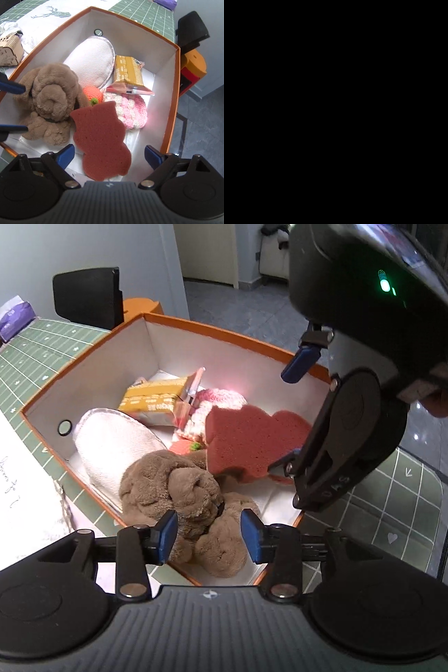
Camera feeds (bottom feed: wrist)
**Question:** what's the real distance the purple tissue pack near (16,315) to the brown plush toy near (171,486)
In cm, please. Just the number.
**Answer:** 93

**Question:** Is the green gridded mat near (47,348) set back farther from the camera than the orange box near (229,334)?
**Answer:** Yes.

**Question:** Estimate how far from the lens the purple tissue pack near (16,315) is. In cm, please. Just the number.
**Answer:** 59

